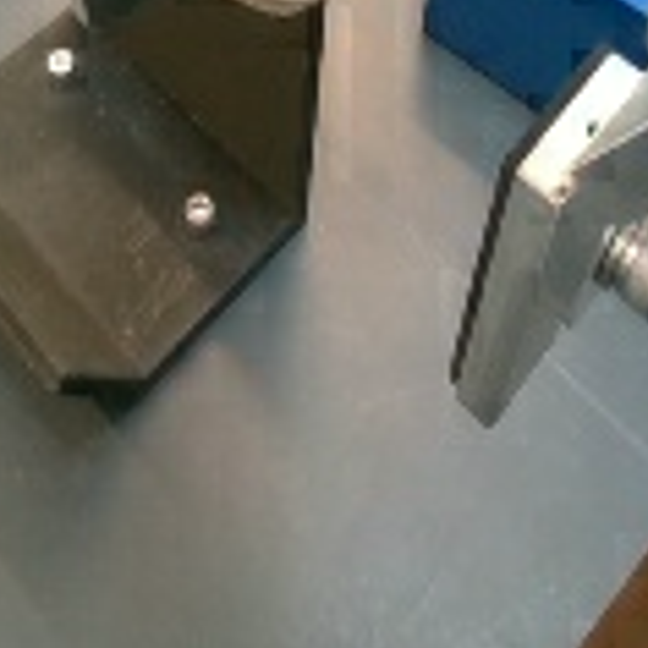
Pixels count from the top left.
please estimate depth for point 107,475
25.5 centimetres

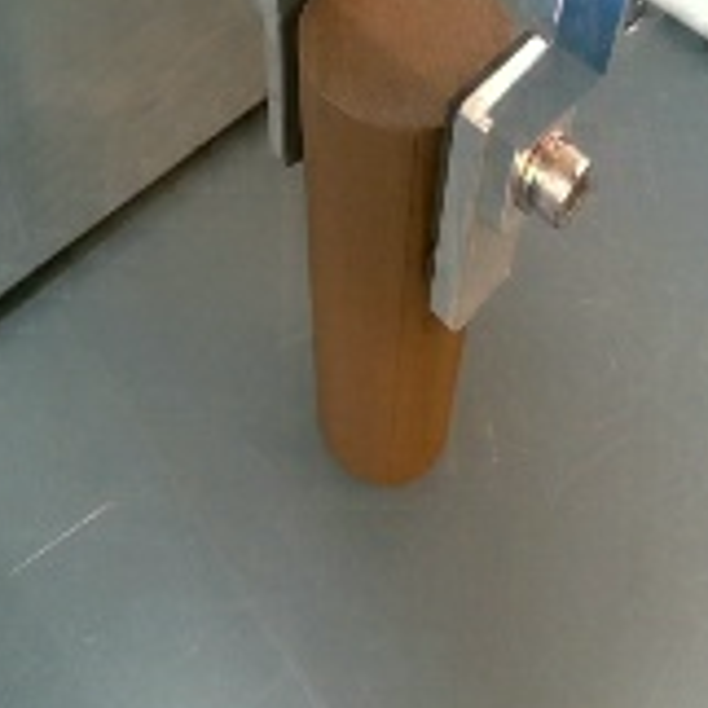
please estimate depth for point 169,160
24.8 centimetres

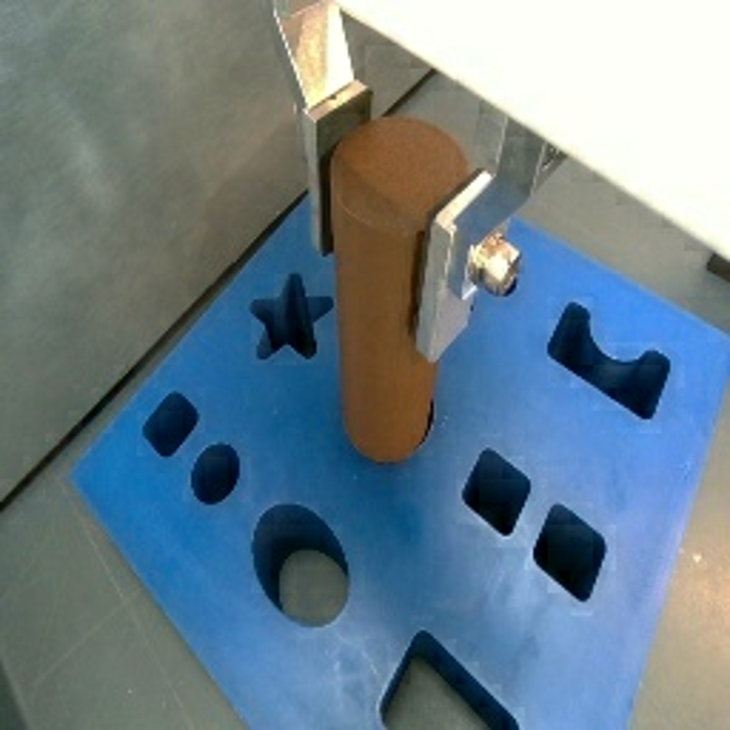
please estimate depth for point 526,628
16.6 centimetres

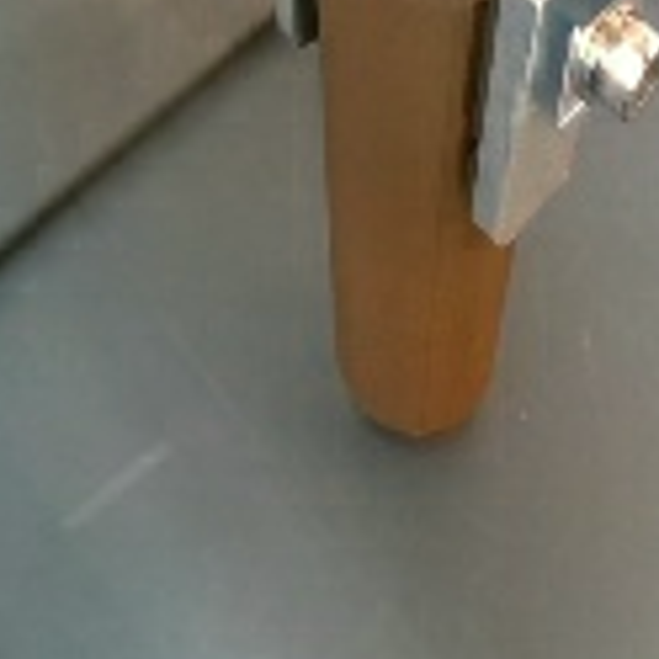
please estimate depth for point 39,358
23.4 centimetres

